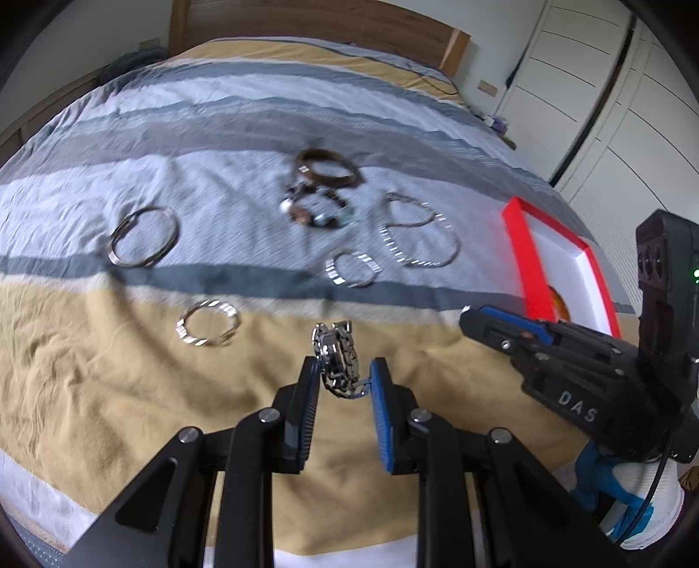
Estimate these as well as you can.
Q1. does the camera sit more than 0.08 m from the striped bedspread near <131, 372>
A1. yep

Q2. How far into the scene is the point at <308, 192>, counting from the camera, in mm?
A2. 256 mm

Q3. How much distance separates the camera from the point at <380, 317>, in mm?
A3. 194 mm

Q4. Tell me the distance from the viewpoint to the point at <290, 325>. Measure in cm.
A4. 17.2 cm

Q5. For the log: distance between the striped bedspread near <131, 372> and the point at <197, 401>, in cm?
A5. 4.9 cm

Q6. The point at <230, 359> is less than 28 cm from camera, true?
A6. yep

